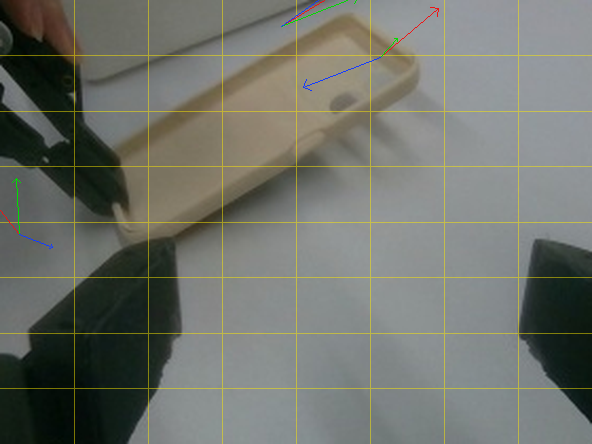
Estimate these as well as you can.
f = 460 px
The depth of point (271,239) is twenty-three centimetres.
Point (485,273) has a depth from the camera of twenty centimetres.
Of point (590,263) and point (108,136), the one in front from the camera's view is point (590,263).
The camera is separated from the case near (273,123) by twenty-six centimetres.
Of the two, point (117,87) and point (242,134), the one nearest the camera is point (242,134).
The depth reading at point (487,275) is twenty centimetres.
